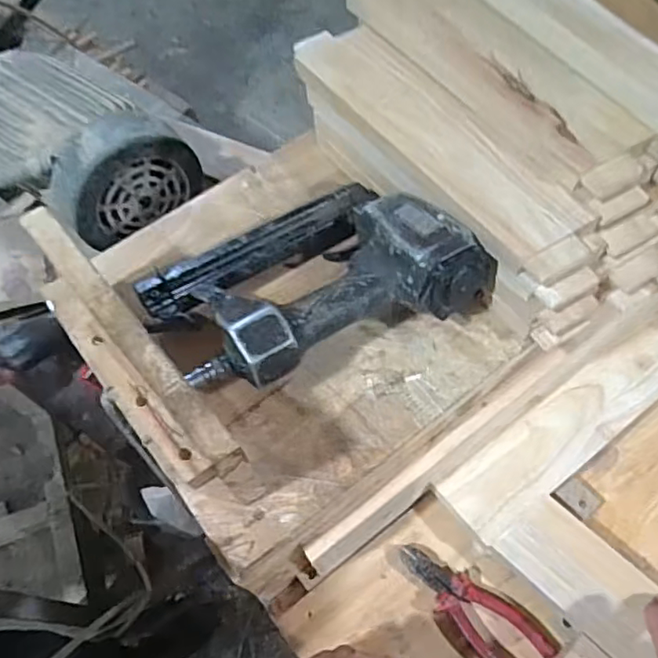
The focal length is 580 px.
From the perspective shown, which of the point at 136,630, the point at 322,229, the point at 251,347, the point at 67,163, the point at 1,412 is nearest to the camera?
the point at 251,347

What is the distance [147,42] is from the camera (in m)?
2.23

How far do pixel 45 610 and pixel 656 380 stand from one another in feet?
3.60

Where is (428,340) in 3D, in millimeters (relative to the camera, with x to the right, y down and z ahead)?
(82, 11, 472)

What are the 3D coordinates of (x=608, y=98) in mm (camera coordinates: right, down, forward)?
(214, -174, 455)

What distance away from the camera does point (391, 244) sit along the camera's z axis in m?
0.44

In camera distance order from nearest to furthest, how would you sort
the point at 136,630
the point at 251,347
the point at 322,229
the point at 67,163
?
the point at 251,347
the point at 322,229
the point at 67,163
the point at 136,630

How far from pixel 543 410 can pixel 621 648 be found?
0.22m

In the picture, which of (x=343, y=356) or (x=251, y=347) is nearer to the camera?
(x=251, y=347)

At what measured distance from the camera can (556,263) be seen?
0.41 m

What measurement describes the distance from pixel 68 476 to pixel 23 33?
923mm

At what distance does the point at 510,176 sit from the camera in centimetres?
45.0

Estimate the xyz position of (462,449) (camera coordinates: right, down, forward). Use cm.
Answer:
(12.7, 11.5, 53.7)

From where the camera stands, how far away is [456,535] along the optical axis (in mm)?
529

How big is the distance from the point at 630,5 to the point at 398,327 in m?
0.38

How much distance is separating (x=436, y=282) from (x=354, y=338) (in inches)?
3.52

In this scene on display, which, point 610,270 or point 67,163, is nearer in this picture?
point 610,270

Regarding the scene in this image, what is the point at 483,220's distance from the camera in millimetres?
434

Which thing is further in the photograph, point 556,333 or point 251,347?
point 556,333

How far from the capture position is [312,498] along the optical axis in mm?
413

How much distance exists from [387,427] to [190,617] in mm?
1078

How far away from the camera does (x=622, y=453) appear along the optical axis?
0.55 meters

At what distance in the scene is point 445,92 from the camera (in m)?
0.49
